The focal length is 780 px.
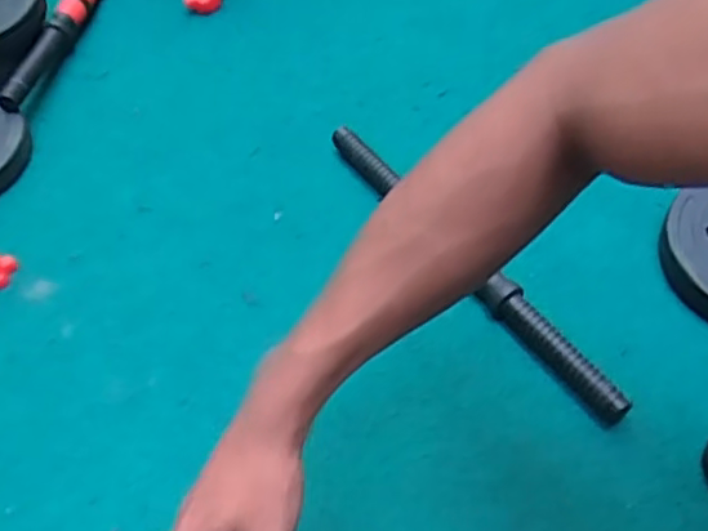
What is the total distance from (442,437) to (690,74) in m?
0.396

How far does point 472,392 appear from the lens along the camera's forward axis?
2.112 ft

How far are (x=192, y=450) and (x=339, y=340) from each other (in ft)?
0.919

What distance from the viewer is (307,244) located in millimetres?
751

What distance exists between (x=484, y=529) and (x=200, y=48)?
0.648 m

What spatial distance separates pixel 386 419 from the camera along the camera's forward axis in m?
0.628

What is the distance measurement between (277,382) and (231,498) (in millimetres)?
68

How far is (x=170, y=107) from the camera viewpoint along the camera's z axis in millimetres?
881

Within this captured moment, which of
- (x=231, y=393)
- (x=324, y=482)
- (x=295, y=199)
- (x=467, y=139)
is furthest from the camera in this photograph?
(x=295, y=199)

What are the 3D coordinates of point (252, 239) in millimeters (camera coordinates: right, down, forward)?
(-98, -25, 756)

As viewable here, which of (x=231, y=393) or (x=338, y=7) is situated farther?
(x=338, y=7)

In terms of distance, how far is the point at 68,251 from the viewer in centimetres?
75.6

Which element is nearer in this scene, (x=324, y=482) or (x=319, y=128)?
(x=324, y=482)

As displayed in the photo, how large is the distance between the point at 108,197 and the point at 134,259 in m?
0.107

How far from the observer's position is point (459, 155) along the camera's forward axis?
0.380 m

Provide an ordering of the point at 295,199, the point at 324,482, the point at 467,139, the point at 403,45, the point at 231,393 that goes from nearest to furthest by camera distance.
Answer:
the point at 467,139 → the point at 324,482 → the point at 231,393 → the point at 295,199 → the point at 403,45

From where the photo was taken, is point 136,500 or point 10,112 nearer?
point 136,500

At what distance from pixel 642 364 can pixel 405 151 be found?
12.71 inches

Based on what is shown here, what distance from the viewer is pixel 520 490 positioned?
0.592m

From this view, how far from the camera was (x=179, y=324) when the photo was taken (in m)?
0.694

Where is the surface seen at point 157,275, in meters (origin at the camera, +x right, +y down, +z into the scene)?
(-0.180, 0.009, 0.720)

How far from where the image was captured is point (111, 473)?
624 millimetres

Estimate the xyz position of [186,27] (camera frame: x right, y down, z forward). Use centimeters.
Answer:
(-20.2, -28.7, 95.4)
